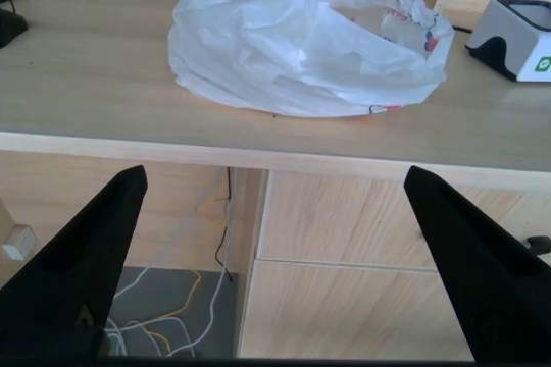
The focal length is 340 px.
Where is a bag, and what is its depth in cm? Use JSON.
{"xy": [293, 57], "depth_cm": 22.9}
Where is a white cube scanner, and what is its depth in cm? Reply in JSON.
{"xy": [524, 39], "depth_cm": 38.7}
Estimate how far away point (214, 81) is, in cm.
28.9
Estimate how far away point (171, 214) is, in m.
0.998
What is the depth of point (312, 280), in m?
0.401
